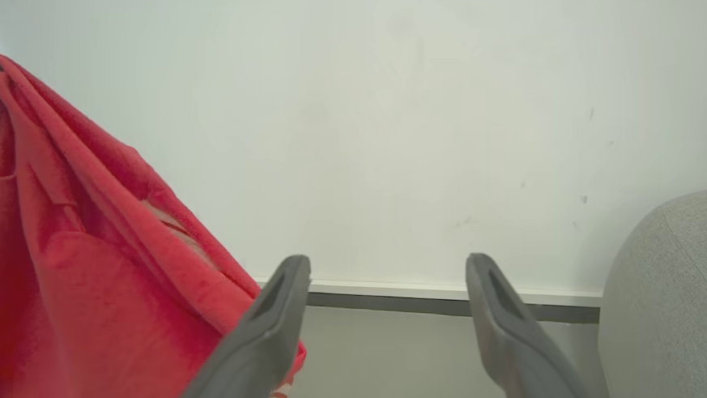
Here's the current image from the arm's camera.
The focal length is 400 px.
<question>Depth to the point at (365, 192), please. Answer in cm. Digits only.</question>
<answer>70.2</answer>
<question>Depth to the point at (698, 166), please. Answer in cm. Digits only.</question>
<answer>49.2</answer>
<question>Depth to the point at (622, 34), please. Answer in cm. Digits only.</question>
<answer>47.7</answer>
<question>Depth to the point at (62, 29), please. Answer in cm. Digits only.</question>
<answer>78.4</answer>
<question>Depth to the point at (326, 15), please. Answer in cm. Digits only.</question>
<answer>60.9</answer>
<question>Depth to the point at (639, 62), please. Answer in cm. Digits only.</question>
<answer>47.9</answer>
